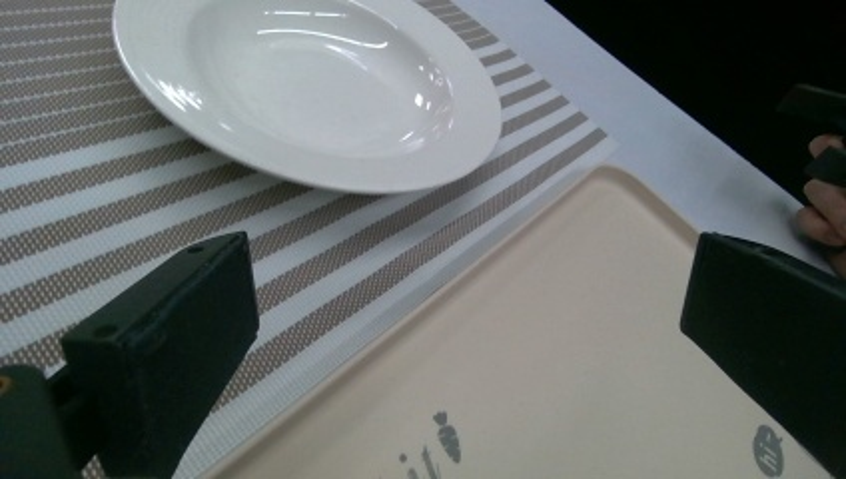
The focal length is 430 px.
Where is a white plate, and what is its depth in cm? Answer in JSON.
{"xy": [334, 90], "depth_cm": 27.8}
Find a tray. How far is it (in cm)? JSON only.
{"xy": [539, 378], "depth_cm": 21.1}
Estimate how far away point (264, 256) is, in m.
0.198
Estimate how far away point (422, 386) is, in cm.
18.6
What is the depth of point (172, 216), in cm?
19.2
